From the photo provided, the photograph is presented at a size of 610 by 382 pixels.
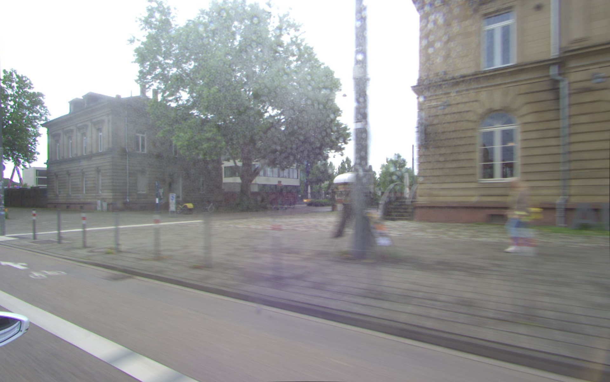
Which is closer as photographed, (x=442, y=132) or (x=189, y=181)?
(x=442, y=132)

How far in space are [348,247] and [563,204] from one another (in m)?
8.52

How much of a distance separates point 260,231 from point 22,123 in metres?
41.8

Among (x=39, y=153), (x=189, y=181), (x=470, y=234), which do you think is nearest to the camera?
(x=470, y=234)

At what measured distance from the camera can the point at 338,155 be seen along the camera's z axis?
32435 millimetres

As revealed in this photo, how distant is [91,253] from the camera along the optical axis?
8379 millimetres

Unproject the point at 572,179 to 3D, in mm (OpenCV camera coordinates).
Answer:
(9195, -586, 10717)

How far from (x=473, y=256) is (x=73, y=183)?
39.2 metres

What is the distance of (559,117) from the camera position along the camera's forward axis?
11.3m

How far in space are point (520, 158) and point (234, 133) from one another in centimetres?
2169

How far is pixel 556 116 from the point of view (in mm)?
11341

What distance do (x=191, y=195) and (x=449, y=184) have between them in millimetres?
29363

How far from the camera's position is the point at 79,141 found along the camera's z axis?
33122 mm

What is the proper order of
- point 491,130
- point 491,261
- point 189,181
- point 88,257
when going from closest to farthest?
1. point 491,261
2. point 88,257
3. point 491,130
4. point 189,181

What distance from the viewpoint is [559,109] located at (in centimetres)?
1132

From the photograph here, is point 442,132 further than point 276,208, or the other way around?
point 276,208

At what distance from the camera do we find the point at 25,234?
42.1 ft

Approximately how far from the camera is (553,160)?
1137 cm

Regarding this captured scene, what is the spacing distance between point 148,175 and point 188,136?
9785 mm

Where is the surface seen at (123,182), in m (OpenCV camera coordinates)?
(-17.22, -1.28, 29.46)

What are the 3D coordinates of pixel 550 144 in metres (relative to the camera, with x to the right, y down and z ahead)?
(8.97, -1.85, 11.42)

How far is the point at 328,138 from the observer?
3289 centimetres

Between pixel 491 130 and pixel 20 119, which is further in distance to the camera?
pixel 20 119
